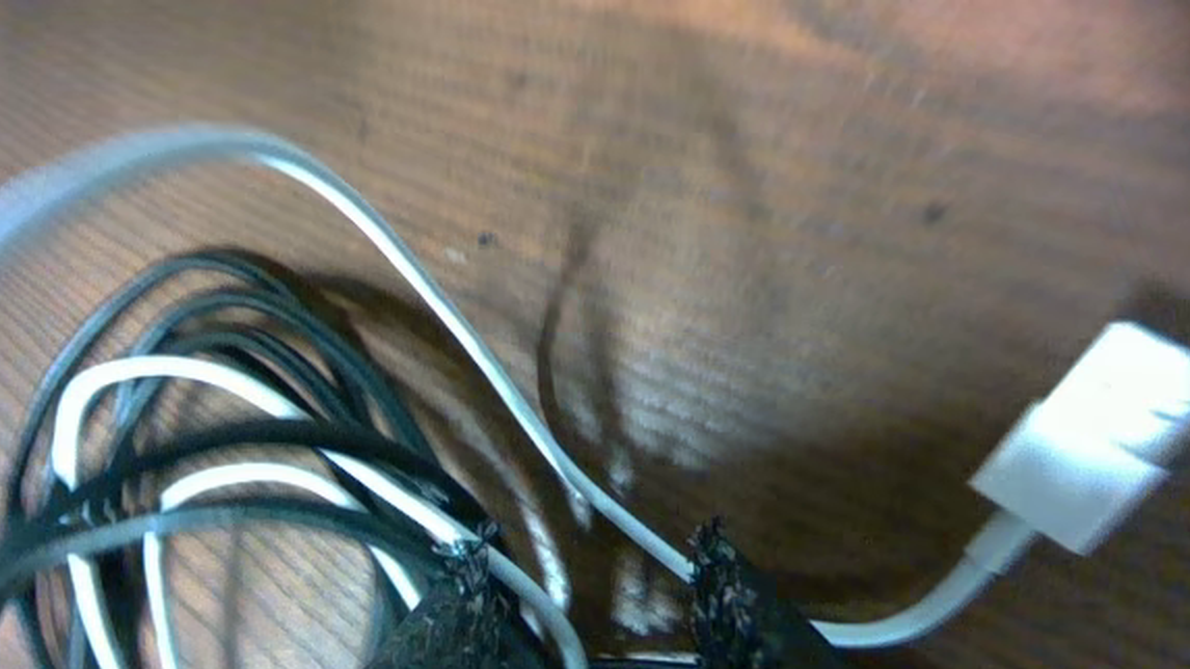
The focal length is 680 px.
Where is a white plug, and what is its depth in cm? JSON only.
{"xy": [1068, 474], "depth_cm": 8.9}
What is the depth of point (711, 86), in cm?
11.2
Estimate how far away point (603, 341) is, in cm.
11.8
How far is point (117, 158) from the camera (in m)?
0.178
